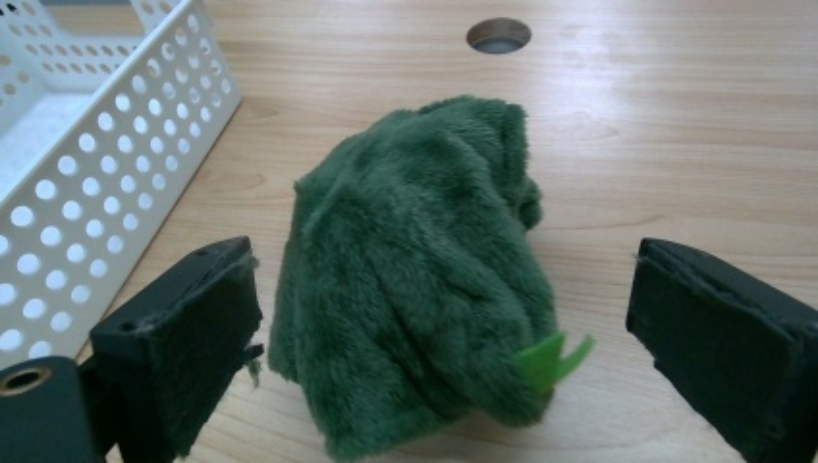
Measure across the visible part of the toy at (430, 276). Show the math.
True span ≈ 9.4 cm
Opposite edges: (272, 323), (530, 248)
Span in the image = sqrt((530 - 272)^2 + (323 - 248)^2) = 269 px
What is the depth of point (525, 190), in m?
0.162
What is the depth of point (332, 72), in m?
0.326
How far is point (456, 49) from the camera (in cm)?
32.2
